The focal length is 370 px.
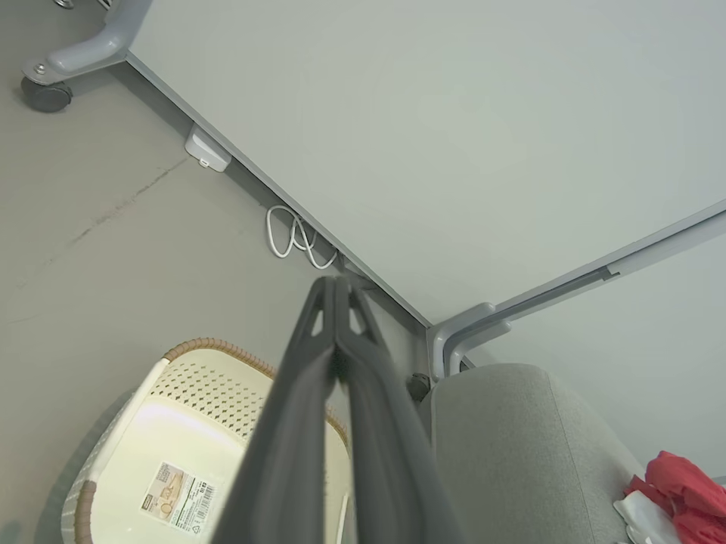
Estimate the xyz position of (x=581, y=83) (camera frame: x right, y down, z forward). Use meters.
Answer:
(0.350, -0.303, 0.585)

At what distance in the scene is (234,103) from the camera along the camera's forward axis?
26.47 inches

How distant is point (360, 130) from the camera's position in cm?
67.7

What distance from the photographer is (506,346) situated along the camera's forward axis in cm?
100.5

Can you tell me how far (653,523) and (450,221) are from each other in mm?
562

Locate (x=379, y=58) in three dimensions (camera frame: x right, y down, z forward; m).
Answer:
(0.027, -0.354, 0.596)

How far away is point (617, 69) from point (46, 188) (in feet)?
2.87

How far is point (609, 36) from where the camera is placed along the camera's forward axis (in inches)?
21.23

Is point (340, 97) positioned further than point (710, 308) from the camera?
No

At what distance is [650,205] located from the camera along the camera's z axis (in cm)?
70.2

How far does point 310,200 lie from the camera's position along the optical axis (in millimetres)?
791

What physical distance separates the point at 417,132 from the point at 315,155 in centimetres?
20.1

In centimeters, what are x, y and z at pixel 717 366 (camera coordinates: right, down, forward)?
(88.3, 23.5, 92.4)

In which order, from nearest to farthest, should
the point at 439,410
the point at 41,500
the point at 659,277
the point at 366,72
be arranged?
the point at 41,500, the point at 366,72, the point at 439,410, the point at 659,277

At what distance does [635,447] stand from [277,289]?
125.8 centimetres

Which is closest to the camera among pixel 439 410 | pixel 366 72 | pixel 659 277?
pixel 366 72

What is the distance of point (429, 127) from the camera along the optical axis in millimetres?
658

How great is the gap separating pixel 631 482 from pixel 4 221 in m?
0.94

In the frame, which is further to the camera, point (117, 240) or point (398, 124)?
point (398, 124)

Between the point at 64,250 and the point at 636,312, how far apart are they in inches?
43.75

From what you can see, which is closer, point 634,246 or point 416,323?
point 634,246

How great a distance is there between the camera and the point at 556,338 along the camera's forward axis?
0.95 metres

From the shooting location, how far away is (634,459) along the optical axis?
2.270ft
